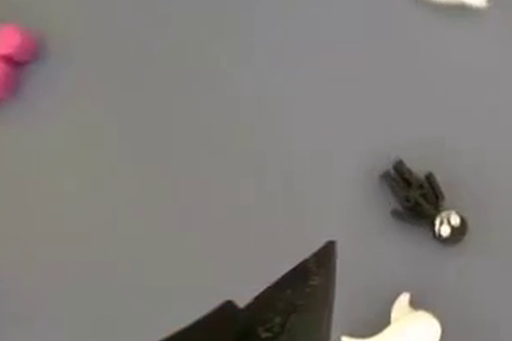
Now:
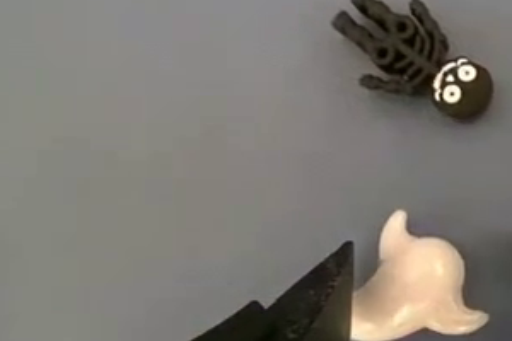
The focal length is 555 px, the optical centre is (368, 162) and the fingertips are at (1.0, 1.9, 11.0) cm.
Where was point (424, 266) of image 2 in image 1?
[417, 327]
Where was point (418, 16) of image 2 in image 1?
[430, 183]
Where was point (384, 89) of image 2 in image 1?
[404, 221]
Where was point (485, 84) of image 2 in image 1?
[463, 227]
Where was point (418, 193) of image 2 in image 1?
[417, 284]
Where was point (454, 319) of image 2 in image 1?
out of view
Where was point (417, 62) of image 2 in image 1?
[427, 209]
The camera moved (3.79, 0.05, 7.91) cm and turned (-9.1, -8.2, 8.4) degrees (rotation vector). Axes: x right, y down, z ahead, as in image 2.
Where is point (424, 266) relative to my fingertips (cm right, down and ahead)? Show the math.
Match in image 1: (417, 327)
Lens distortion: small
Without the rotation = (417, 327) rotated by (9.1, 8.2, -8.4) degrees = (513, 223)
Disparity in x = 513 - 424 = 89 px
Pixels from centre = 513 - 368 = 145 px
Depth = (focal length × move right - pixels from centre × move ahead) / disparity = (555 × 3.79 - 145 × 7.91) / 89 = (2103.45 - 1146.95) / 89 = 956.5 / 89 = 10.7 cm
Right of the camera = (x - centre x) × depth / focal length = (424 - 368) × 10.7 / 555 = 1.1 cm
Down from the camera = (y - centre y) × depth / focal length = (266 - 162) × 10.7 / 555 = 2.0 cm
From the fingertips = (right, down, depth) - fingertips = (1.1, 2.0, 10.7) - (1.0, 1.9, 11.0) = (0.1, 0.1, -0.3) cm
Between the fingers? yes
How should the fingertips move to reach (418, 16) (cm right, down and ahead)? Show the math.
Match in image 1: (430, 183)
Lens distortion: small
Without the rotation = (430, 183) rotated by (9.1, 8.2, -8.4) degrees = (509, 78)
Disparity in x = 509 - 418 = 91 px
Pixels from centre = 509 - 368 = 141 px
Depth = (focal length × move right - pixels from centre × move ahead) / disparity = (555 × 3.79 - 141 × 7.91) / 91 = (2103.45 - 1115.31) / 91 = 988.14 / 91 = 10.9 cm
Right of the camera = (x - centre x) × depth / focal length = (418 - 368) × 10.9 / 555 = 1.0 cm
Down from the camera = (y - centre y) × depth / focal length = (16 - 162) × 10.9 / 555 = -2.9 cm
From the fingertips = (right, down, depth) - fingertips = (1.0, -2.9, 10.9) - (1.0, 1.9, 11.0) = (0.0, -4.8, -0.1) cm
Between the fingers? no
